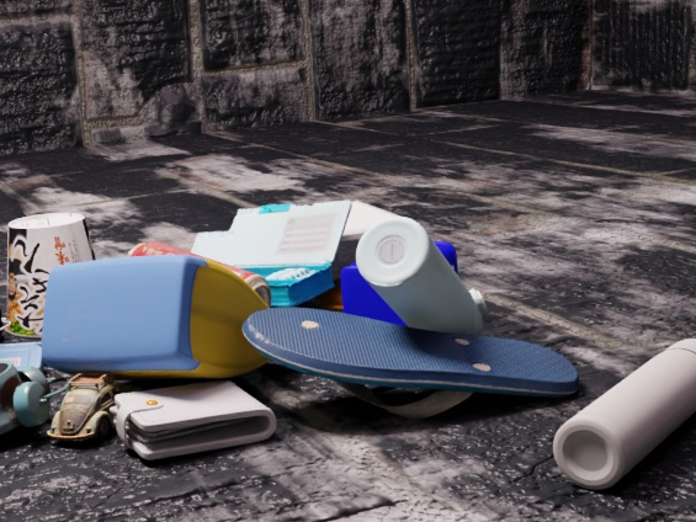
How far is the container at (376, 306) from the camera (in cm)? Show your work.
Edges: (341, 298), (459, 267)
Real size across the view ≈ 12.6 cm
Apparent size = √((459 - 341)² + (298 - 267)²) = 122 px
Focal length ≈ 1130 px
Distance = focal length · real size / apparent size = 1130 · 12.6 / 122 = 116.7 cm
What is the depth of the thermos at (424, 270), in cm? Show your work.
Edges: (380, 221), (477, 334)
Real size across the view ≈ 13.5 cm
Apparent size = √((477 - 380)² + (334 - 221)²) = 149 px
Distance = focal length · real size / apparent size = 1130 · 13.5 / 149 = 102.4 cm
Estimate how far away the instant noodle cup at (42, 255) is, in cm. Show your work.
Edges: (40, 213), (40, 337)
Real size across the view ≈ 14.1 cm
Apparent size = 337 - 213 = 124 px
Distance = focal length · real size / apparent size = 1130 · 14.1 / 124 = 128.5 cm
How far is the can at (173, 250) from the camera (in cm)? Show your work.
Edges: (135, 244), (271, 294)
Real size across the view ≈ 15.9 cm
Apparent size = √((271 - 135)² + (294 - 244)²) = 145 px
Distance = focal length · real size / apparent size = 1130 · 15.9 / 145 = 123.9 cm
